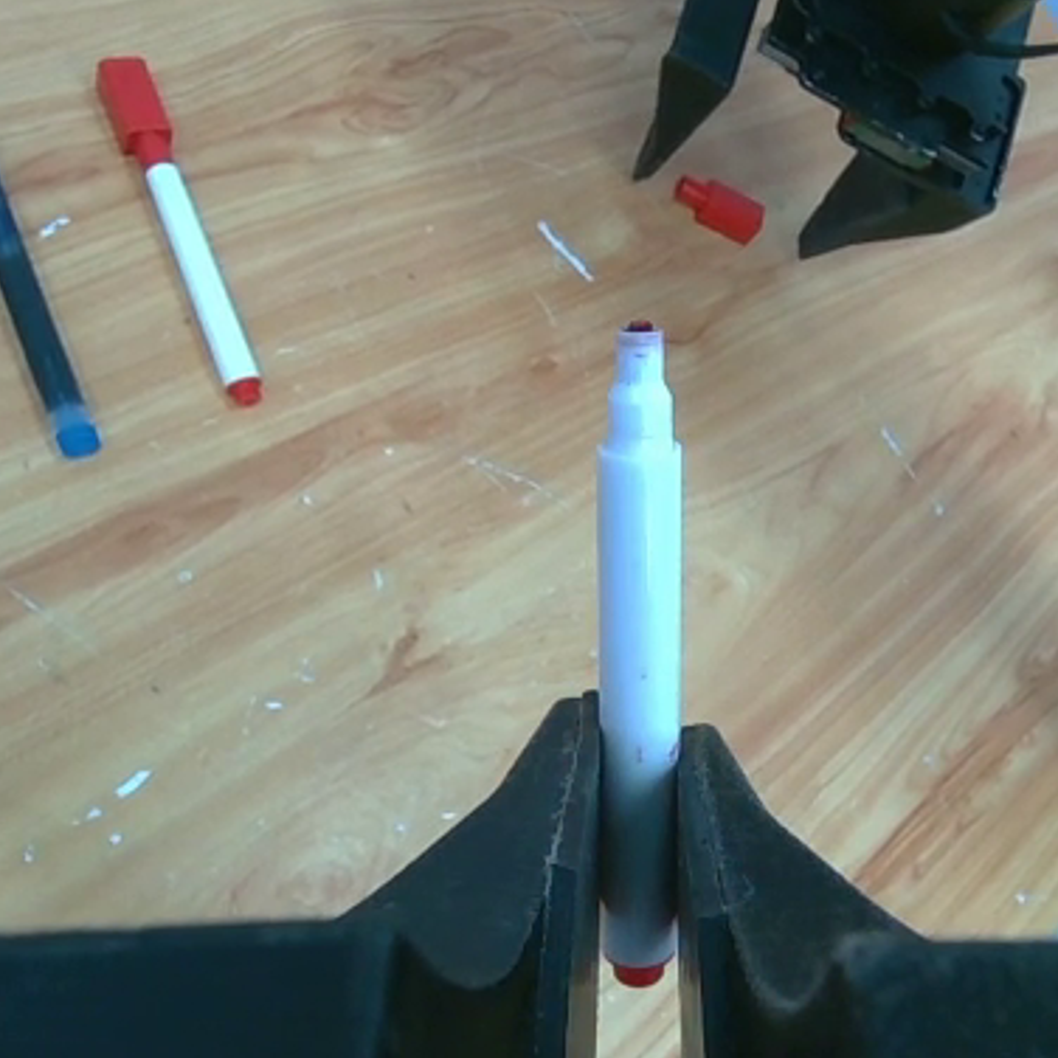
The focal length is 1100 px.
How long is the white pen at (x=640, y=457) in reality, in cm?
7.6 cm

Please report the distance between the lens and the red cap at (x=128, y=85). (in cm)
30.4 cm

